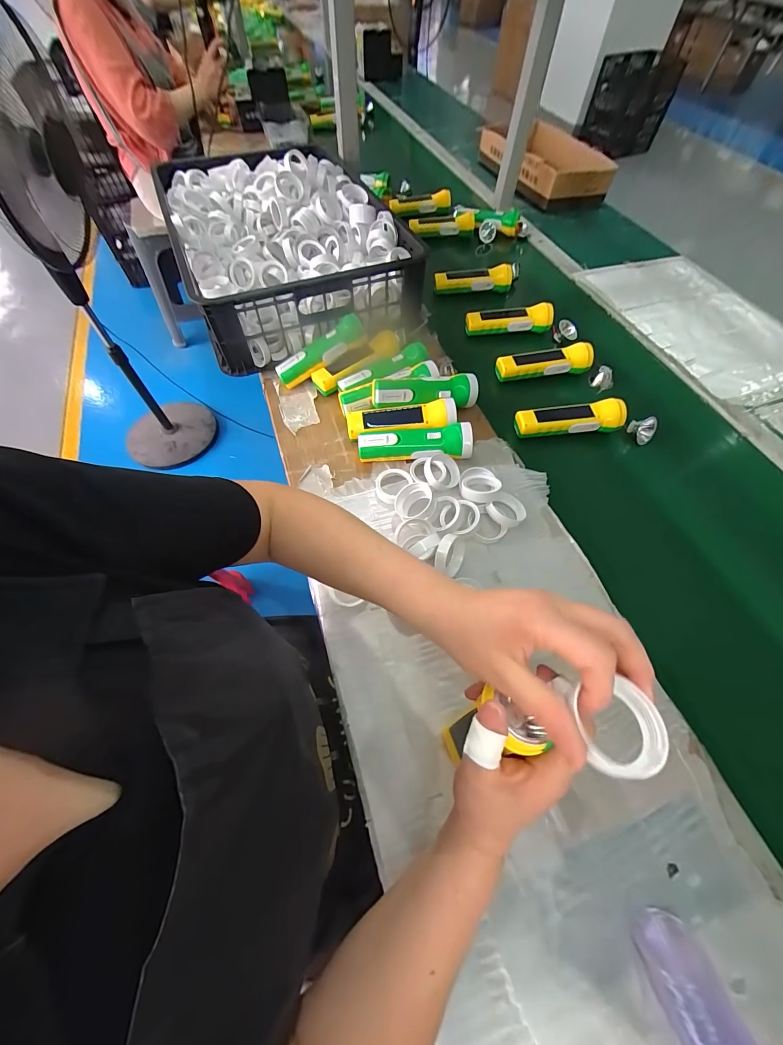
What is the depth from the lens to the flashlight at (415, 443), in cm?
54.4
